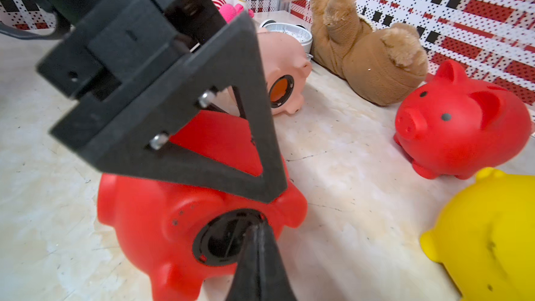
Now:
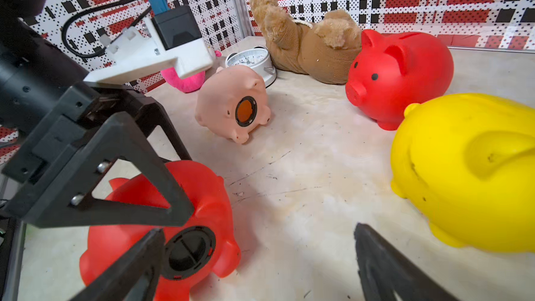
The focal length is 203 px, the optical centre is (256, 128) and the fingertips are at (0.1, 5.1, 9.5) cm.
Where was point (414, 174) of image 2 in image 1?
[489, 255]
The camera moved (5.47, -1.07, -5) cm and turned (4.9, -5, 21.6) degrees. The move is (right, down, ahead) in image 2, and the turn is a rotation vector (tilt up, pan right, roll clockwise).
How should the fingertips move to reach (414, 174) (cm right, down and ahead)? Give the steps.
In image 1: (489, 255)
Lens distortion: small
With the camera's turn undone = (489, 255) rotated by (-4.9, 5, -21.6) degrees = (588, 181)
Shift in x = 588 - 414 = 174 px
Pixels from centre = 588 - 256 = 332 px
Depth = (focal length × move right - pixels from centre × move ahead) / shift = (203 × 5.47 - 332 × (-5)) / 174 = (1110.41 - (-1660)) / 174 = 2770.41 / 174 = 15.9 cm
Right of the camera ≈ 12.3 cm
Down from the camera ≈ 3.4 cm
Offset = (right, down, depth) - fingertips = (12.3, 3.4, 15.9) - (0.1, 5.1, 9.5) = (12.2, -1.7, 6.4) cm
Between the fingers? no
